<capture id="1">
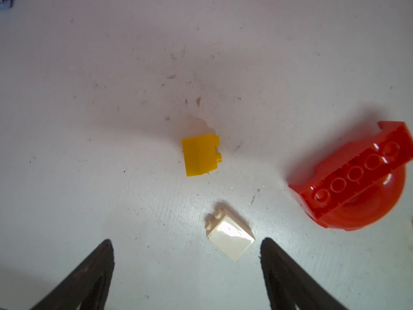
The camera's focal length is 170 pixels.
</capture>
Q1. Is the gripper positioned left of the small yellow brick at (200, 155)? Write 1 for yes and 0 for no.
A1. 1

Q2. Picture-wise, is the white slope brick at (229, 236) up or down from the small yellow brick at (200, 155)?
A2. down

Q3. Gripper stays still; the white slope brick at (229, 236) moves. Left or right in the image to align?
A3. left

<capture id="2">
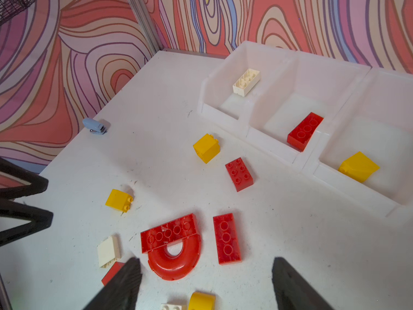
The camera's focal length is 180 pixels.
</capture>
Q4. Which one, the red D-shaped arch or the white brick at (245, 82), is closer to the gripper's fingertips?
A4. the red D-shaped arch

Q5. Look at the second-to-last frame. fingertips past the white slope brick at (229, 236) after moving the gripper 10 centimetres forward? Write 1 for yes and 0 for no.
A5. 1

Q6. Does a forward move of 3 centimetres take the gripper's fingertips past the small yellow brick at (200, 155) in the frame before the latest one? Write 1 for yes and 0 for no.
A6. 0

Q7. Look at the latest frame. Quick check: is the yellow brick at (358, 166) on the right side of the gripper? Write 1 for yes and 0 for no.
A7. 1

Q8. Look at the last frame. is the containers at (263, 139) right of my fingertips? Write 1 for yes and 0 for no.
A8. 1

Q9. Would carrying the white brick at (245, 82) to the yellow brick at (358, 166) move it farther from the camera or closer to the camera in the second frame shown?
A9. closer

